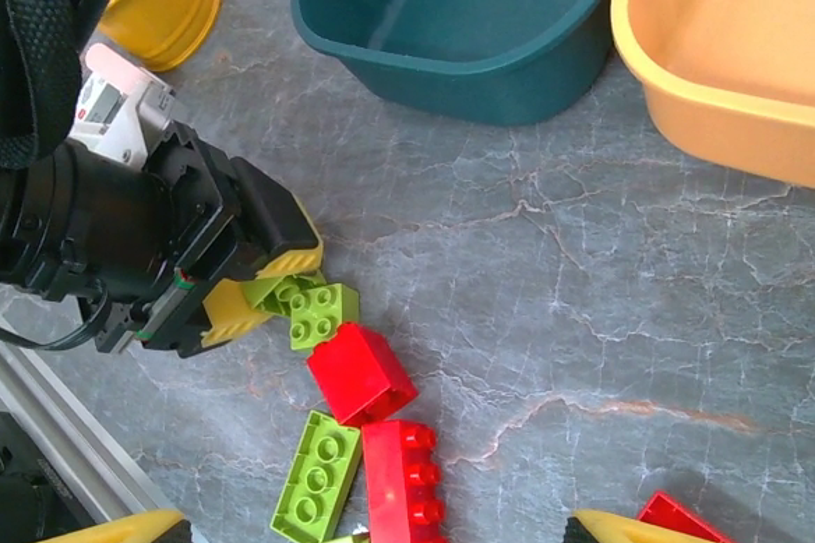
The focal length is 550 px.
Would advancing the gripper 80 mm along its pointing direction carry the fingertips beyond the point level with the green brick at (323,307)? (yes/no)
=> No.
From the green lego at (330,452), which vertical direction in the image leads to the green brick at (323,307)? Say up or down.
=> Up.
Looking at the image, are the gripper's fingertips to the left or to the right of the green brick at (323,307)?
=> Right.
